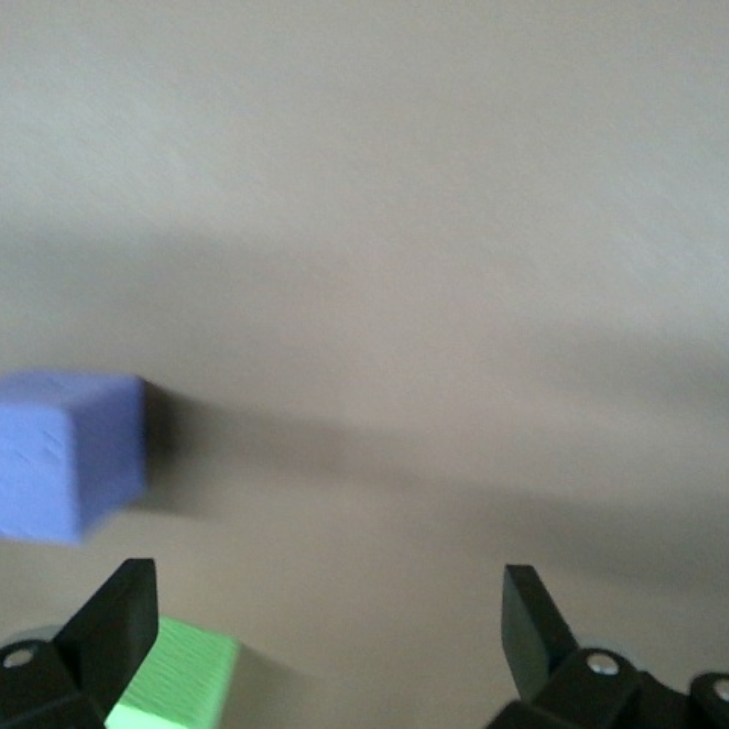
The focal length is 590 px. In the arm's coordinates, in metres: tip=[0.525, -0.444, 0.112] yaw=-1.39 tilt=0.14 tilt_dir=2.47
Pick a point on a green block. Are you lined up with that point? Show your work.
Green block: pixel (172, 682)
Going straight down, the gripper lands at: (372, 456)
Error right in the picture: about -0.094 m
Error up in the picture: about -0.103 m
Picture right, in the arm's axes = (cos(yaw), sin(yaw)) = (cos(-1.39), sin(-1.39)) = (0.180, -0.984)
Picture up, in the arm's axes = (-sin(yaw), cos(yaw)) = (0.984, 0.180)
Move = error right * picture right + error up * picture up = -0.094 * (0.180, -0.984) + (-0.103) * (0.984, 0.180) = (-0.118, 0.074) m
Goal = tip + move = (0.525, -0.444) + (-0.118, 0.074) = (0.407, -0.370) m
Length of the move = sqrt((-0.118)^2 + 0.074^2) = 0.139 m
Lined up (within 0.02 m)? 0.139 >= 0.02, so no
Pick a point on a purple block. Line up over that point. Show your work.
Purple block: pixel (37, 454)
Going straight down, the gripper lands at: (372, 456)
Error right in the picture: about -0.130 m
Error up in the picture: about 0.017 m
Picture right, in the arm's axes = (cos(yaw), sin(yaw)) = (cos(-1.39), sin(-1.39)) = (0.180, -0.984)
Picture up, in the arm's axes = (-sin(yaw), cos(yaw)) = (0.984, 0.180)
Move = error right * picture right + error up * picture up = -0.130 * (0.180, -0.984) + 0.017 * (0.984, 0.180) = (-0.007, 0.131) m
Goal = tip + move = (0.525, -0.444) + (-0.007, 0.131) = (0.518, -0.313) m
Length of the move = sqrt((-0.007)^2 + 0.131^2) = 0.131 m
Lined up to begin with (within 0.02 m)? 0.131 >= 0.02, so no
